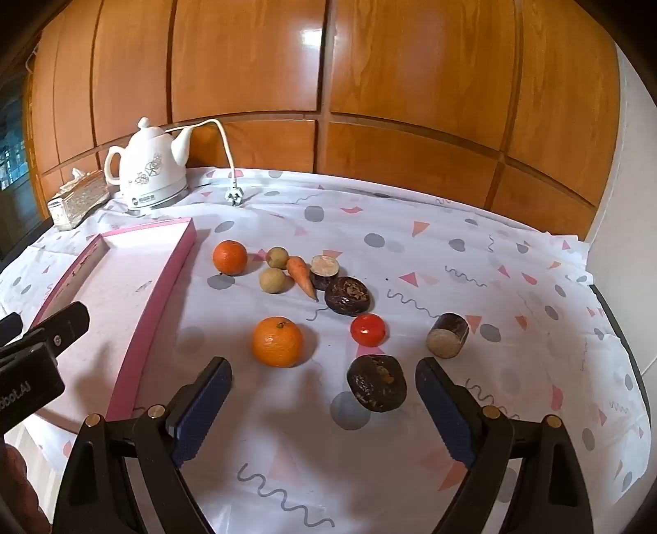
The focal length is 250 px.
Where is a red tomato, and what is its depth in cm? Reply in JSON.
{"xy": [368, 330], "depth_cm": 20.6}
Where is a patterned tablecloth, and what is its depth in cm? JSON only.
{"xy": [472, 268], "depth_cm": 32.5}
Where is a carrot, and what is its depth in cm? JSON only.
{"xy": [302, 276], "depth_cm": 26.1}
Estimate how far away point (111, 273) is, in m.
0.251
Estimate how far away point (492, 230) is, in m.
0.418
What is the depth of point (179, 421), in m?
0.062
